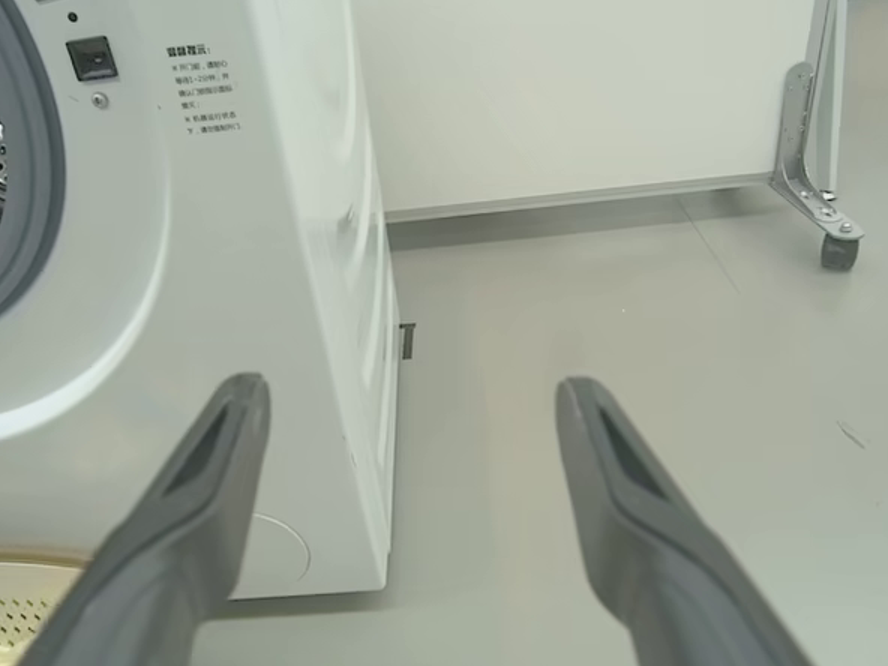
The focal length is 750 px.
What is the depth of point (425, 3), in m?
0.91
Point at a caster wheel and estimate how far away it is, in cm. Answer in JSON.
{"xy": [840, 249], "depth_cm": 91.0}
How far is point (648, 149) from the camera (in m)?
1.01
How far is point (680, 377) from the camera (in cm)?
79.4
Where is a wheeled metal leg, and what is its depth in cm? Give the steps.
Pixel: (794, 185)
Opposite edges: (783, 96), (834, 269)
Apparent size = √((834 - 783)² + (269 - 96)²) = 180 px
True size ≈ 24.2 cm
Depth = focal length · true size / apparent size = 750 · 24.2 / 180 = 100.8 cm
